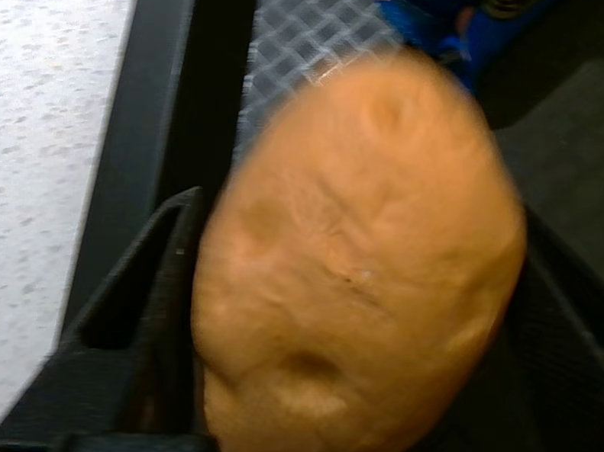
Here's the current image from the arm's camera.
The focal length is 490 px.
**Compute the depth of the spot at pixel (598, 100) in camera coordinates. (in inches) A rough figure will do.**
About 6 inches

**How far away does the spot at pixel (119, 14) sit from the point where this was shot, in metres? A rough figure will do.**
About 0.22 metres

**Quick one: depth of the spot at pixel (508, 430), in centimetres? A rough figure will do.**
About 15 centimetres

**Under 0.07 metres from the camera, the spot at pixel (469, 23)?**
No

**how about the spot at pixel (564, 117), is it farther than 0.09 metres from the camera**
Yes

